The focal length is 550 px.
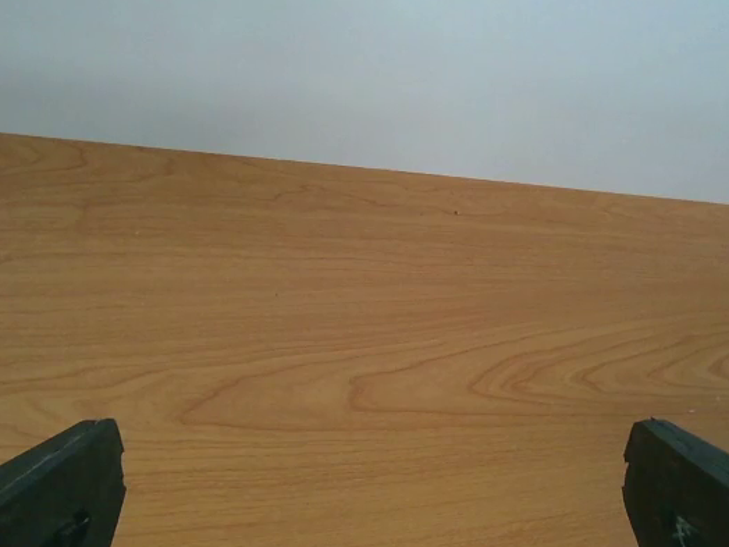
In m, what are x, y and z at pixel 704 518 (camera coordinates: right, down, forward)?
(0.046, 0.033, 0.073)

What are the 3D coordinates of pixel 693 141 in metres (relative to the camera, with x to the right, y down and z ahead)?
(0.319, -0.128, 0.516)

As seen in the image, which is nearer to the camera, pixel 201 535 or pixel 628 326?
pixel 201 535

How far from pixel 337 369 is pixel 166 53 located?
244 mm

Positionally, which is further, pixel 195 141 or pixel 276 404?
pixel 195 141

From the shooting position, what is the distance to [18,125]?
0.391 metres

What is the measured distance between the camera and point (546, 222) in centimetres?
50.5

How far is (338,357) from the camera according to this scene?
37.6cm

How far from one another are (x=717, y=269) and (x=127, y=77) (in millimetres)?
564

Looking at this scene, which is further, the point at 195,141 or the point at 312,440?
the point at 195,141

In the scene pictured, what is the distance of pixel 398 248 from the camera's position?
439mm

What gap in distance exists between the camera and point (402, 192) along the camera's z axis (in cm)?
47.1

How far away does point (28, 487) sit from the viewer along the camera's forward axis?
0.071 meters

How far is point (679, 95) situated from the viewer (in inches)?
18.33

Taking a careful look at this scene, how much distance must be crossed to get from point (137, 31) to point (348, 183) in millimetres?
192

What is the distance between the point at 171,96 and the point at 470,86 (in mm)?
227

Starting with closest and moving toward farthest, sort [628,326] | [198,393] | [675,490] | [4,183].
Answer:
[675,490] → [198,393] → [4,183] → [628,326]

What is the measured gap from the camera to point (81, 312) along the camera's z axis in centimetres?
34.2

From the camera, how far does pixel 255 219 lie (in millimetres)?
414

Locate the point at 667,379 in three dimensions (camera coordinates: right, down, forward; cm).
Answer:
(25.2, 8.8, 45.0)

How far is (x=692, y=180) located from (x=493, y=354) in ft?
1.091

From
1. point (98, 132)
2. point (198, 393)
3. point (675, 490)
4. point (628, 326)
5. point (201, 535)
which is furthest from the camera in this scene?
point (628, 326)

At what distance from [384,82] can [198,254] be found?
0.188 meters
